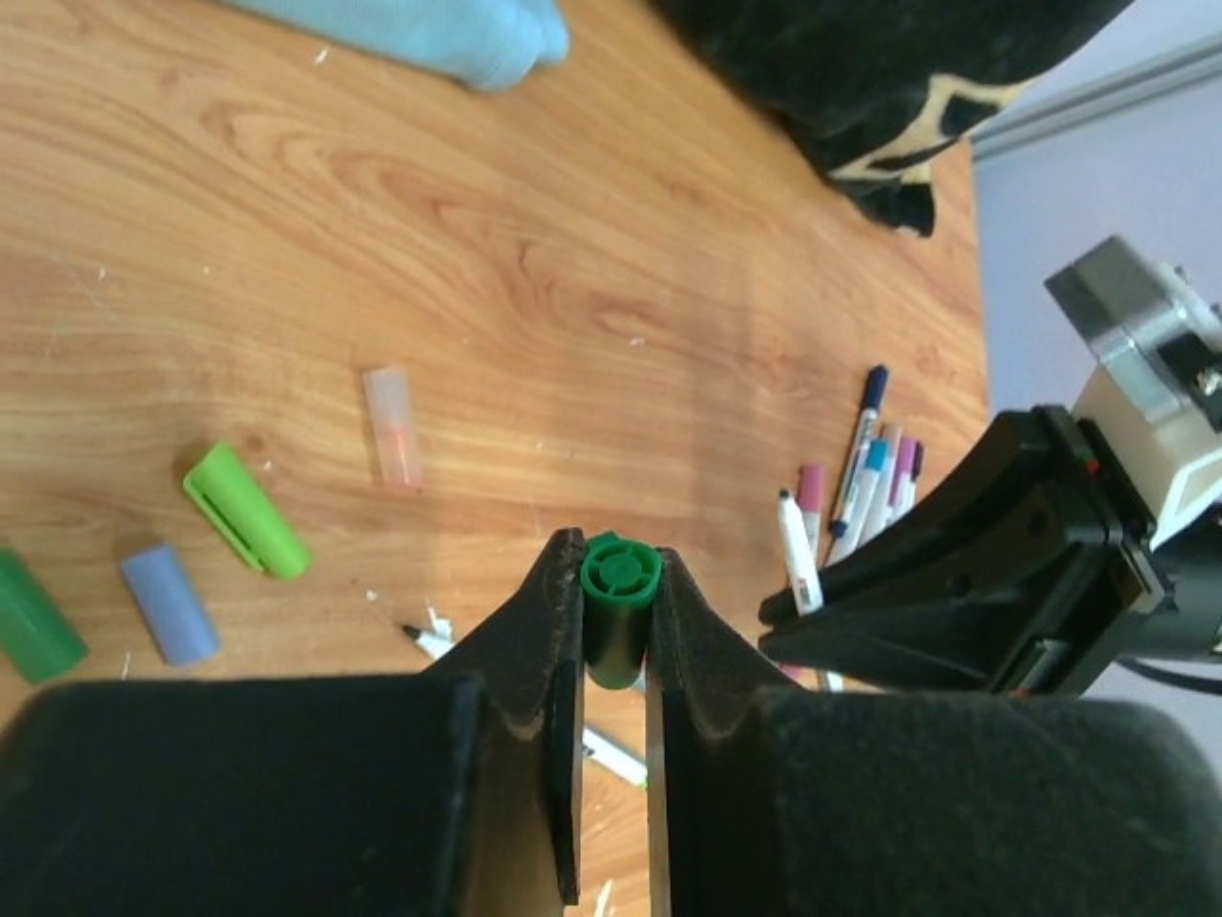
Operator: Confirm or deny: the green pen @ (x=222, y=488) is wider than 3.6 cm.
Robot: No.
Operator: Along the viewing direction, how far away is the pink cap @ (x=812, y=478)? Report lengths in cm. Just the number.
Robot: 43.5
Operator: What distance separates the green pen @ (x=222, y=488) from the camera? Report lengths in cm. Just the number.
Robot: 19.6
